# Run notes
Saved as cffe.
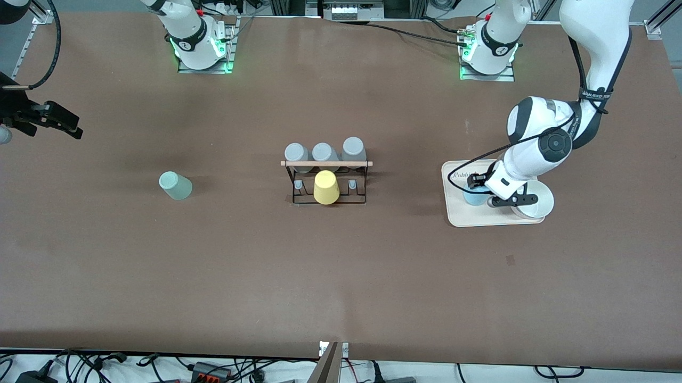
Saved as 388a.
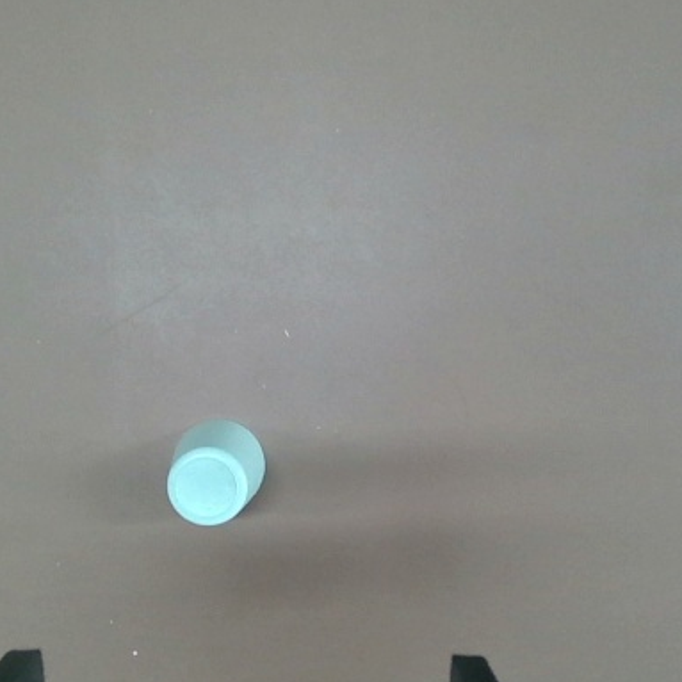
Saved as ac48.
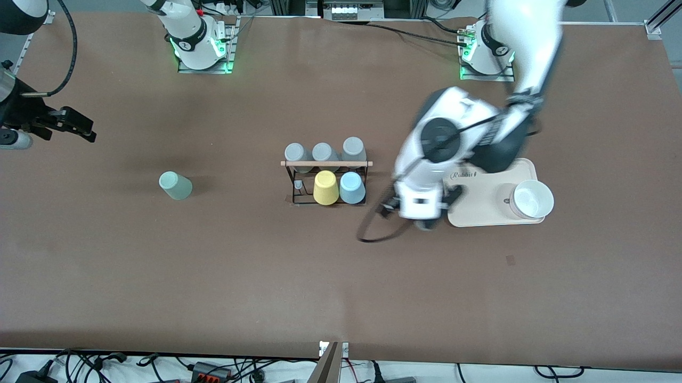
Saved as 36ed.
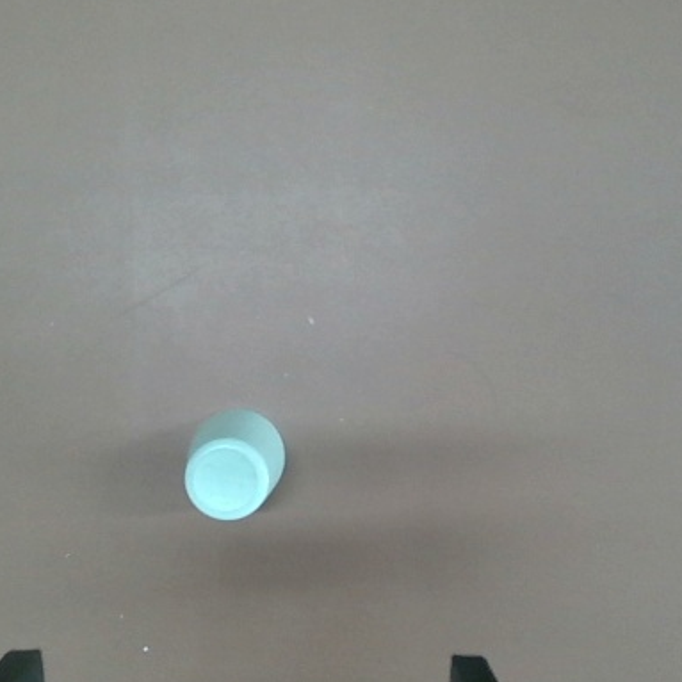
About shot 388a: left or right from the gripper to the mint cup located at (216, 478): left
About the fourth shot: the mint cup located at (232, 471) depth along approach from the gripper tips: 29.8cm
